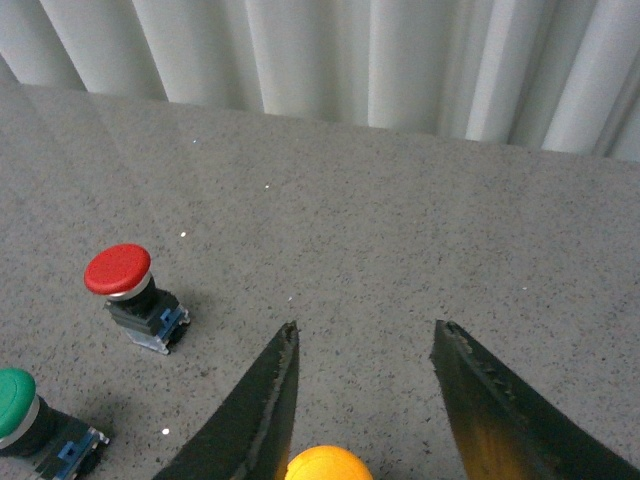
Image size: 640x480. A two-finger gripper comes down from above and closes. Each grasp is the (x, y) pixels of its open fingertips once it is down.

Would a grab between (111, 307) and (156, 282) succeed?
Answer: No

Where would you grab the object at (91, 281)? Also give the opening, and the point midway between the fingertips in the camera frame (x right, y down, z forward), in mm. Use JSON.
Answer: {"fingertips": [[87, 321], [176, 270]], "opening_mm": 61, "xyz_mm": [-122, 33, 260]}

